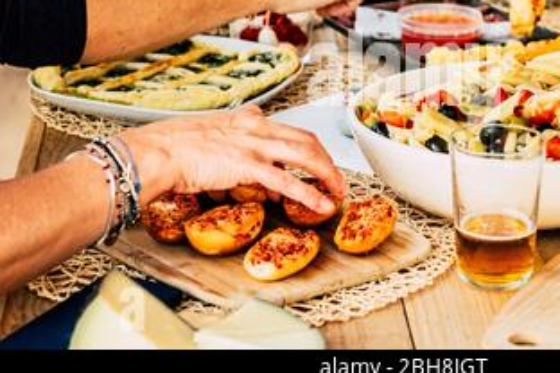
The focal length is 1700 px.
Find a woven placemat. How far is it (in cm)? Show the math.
Position in the image: (309, 307)
Opposite edges: (29, 289), (453, 257)
Size in the image = √((453 - 29)² + (289 - 257)²) = 425 px
True size ≈ 35.5 cm
Depth = focal length · true size / size in the image = 1700 · 35.5 / 425 = 142.0 cm
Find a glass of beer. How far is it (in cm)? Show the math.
Position in the image: (496, 203)
Opposite edges: (496, 289), (498, 124)
Size in the image = √((498 - 496)² + (289 - 124)²) = 165 px
True size ≈ 13.6 cm
Depth = focal length · true size / size in the image = 1700 · 13.6 / 165 = 140.1 cm
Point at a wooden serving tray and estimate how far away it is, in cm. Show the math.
Position in the image: (280, 293)
Opposite edges: (108, 253), (428, 253)
Size in the image = 428 - 108 = 320 px
True size ≈ 26.5 cm
Depth = focal length · true size / size in the image = 1700 · 26.5 / 320 = 140.8 cm
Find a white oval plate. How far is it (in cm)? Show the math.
Position in the image: (158, 115)
Opposite edges: (33, 94), (302, 65)
Size in the image = √((302 - 33)² + (94 - 65)²) = 271 px
True size ≈ 27.7 cm
Depth = focal length · true size / size in the image = 1700 · 27.7 / 271 = 173.8 cm
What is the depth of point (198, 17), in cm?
185.5
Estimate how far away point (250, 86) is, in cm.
179.0
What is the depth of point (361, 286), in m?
1.416
